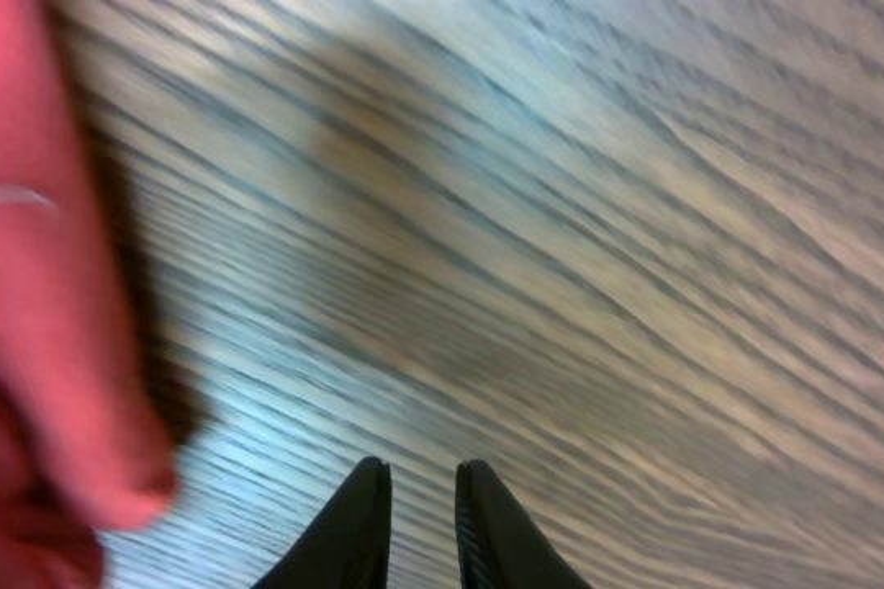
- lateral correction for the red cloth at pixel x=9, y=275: left
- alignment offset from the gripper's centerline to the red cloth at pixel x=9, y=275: left: 75 mm, up: 34 mm
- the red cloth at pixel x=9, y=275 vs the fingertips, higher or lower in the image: higher
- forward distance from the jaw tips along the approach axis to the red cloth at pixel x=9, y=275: 16 mm
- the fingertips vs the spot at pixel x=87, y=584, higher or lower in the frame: higher
